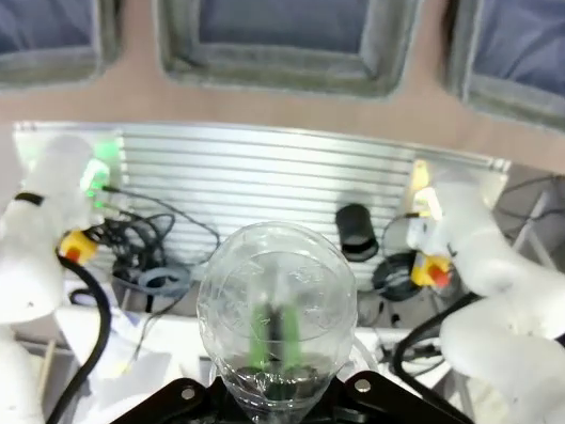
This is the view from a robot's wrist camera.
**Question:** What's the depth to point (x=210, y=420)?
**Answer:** 9.3 centimetres.

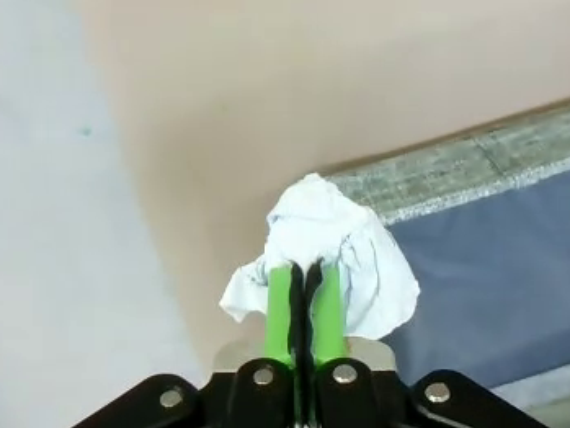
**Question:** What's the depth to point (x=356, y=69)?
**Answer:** 35.5 centimetres.

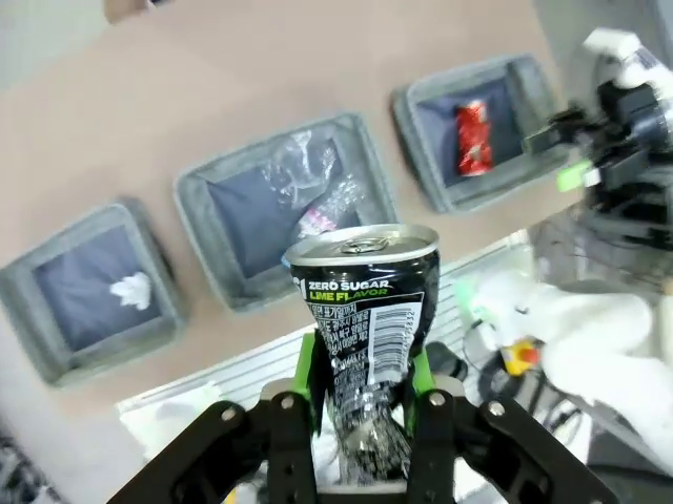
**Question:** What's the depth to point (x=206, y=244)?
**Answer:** 55.0 centimetres.

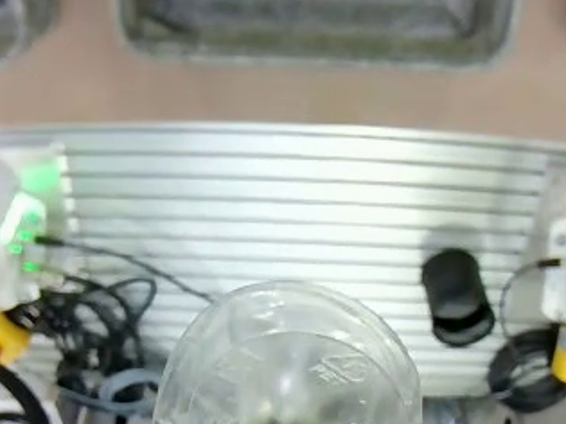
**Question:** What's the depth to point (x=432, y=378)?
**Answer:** 97.6 centimetres.

